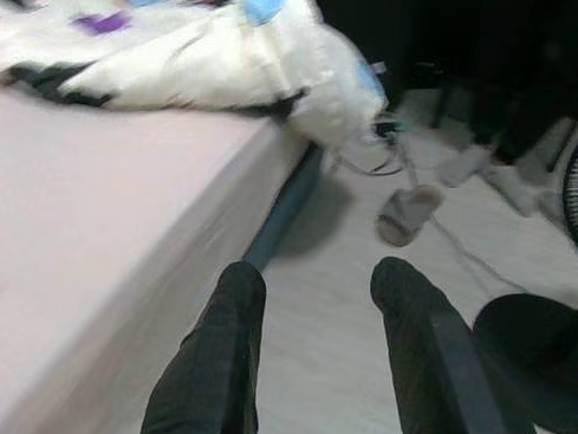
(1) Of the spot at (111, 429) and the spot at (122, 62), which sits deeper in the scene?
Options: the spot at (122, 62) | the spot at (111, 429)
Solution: the spot at (122, 62)
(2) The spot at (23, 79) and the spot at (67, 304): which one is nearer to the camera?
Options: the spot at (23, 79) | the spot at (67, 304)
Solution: the spot at (67, 304)
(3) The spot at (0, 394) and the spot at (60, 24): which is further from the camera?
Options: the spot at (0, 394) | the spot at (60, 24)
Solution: the spot at (60, 24)
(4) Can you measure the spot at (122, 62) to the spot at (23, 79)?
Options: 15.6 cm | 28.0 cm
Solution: 15.6 cm
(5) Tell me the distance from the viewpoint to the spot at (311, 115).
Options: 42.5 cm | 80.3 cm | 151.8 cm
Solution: 80.3 cm
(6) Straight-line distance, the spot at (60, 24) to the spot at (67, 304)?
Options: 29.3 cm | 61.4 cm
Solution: 61.4 cm
